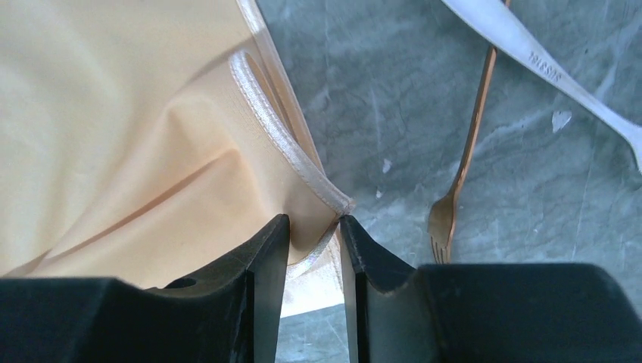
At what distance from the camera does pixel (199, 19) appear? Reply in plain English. About 15.4 cm.
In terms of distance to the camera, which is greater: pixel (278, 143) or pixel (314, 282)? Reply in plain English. Farther: pixel (314, 282)
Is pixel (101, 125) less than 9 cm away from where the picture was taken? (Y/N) N
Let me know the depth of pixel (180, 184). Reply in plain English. It's about 17.7 cm away.
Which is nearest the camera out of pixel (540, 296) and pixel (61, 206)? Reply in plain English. Pixel (540, 296), it seems.
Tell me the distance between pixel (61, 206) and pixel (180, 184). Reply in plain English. About 8.7 cm, straight-line.
